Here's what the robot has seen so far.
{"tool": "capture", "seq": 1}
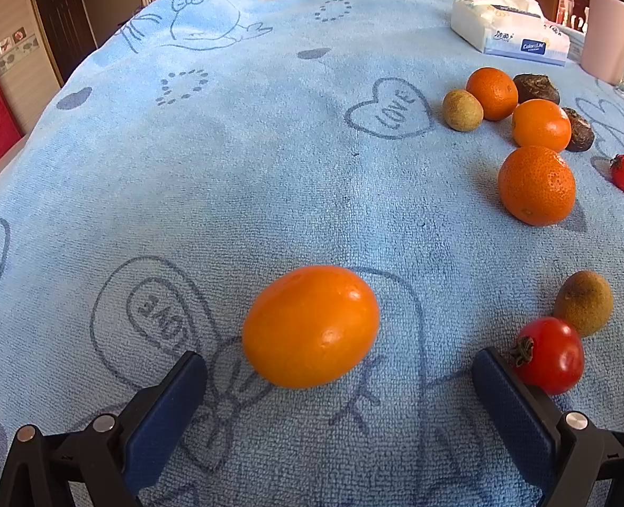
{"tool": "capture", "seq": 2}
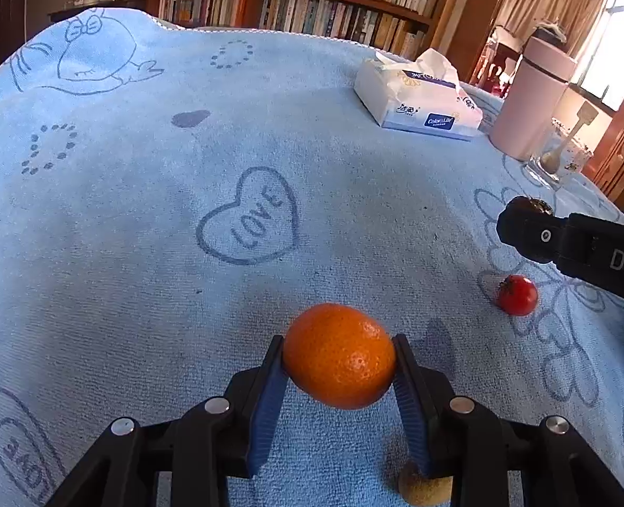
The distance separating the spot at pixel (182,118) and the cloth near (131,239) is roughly 13 cm.
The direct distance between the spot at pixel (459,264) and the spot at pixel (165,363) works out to 18 cm.
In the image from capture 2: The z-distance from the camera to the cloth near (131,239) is 16 cm.
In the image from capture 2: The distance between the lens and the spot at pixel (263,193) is 20 cm.
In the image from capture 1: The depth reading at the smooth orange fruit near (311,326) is 9 cm.
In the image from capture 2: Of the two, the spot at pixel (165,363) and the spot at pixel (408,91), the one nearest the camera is the spot at pixel (165,363).
